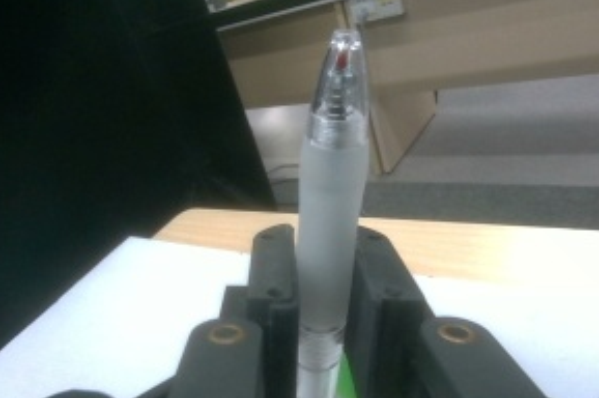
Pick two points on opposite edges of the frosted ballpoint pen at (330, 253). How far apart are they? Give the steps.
Actual span ≈ 1.1 cm
Endpoints: (296, 252), (352, 255)
Span in pixels = √((352 - 296)² + (255 - 252)²) = 56 px
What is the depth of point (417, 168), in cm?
183.7
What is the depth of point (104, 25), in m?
1.24
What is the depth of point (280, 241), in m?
0.10
